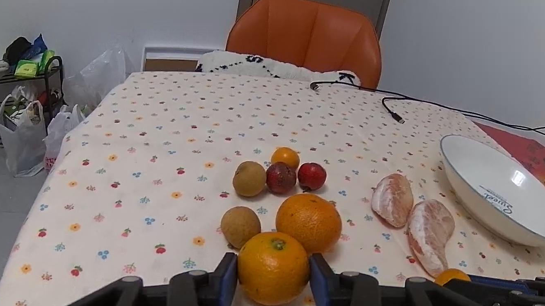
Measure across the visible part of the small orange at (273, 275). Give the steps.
Actual size ≈ 3.7 cm
Edge pixels: (273, 232), (273, 305)
Size in the image = 305 - 232 = 73 px
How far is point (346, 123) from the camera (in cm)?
40.6
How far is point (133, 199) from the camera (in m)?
0.211
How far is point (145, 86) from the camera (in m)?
0.399
